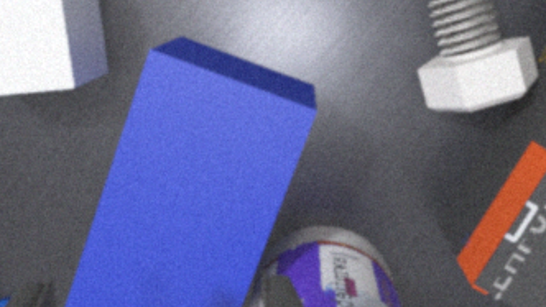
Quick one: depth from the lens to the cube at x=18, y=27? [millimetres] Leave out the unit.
206
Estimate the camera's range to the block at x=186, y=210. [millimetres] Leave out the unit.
204
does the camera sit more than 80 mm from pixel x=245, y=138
yes
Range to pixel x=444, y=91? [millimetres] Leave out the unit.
219
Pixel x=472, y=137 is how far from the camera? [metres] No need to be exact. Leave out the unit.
0.25
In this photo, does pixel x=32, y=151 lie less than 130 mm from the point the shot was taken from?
no
